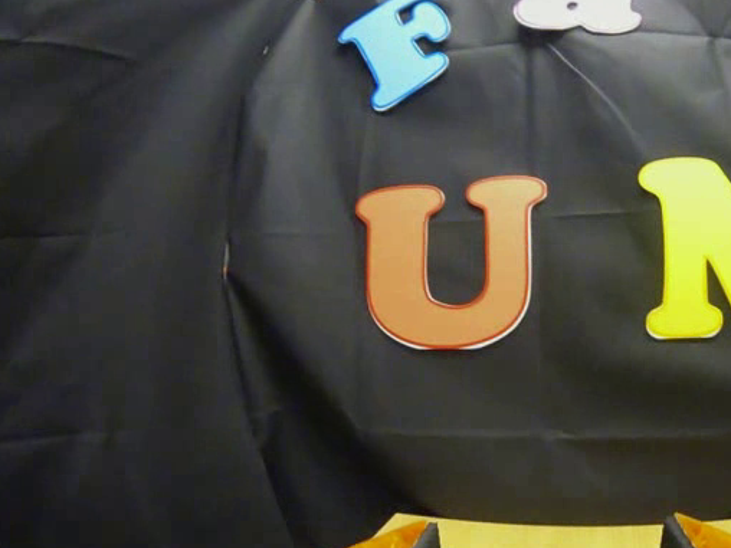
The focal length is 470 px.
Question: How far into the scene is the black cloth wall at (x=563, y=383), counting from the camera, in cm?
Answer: 57.7

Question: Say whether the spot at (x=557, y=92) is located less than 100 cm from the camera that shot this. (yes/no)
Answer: Yes.

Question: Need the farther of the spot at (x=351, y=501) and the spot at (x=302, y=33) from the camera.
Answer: spot at (x=302, y=33)

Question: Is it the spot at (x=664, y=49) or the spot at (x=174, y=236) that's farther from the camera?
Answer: spot at (x=174, y=236)

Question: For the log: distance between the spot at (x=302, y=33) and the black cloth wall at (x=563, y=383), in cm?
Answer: 94.0

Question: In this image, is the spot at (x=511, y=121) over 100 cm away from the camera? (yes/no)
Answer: No.

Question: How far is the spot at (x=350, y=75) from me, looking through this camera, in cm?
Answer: 84.2

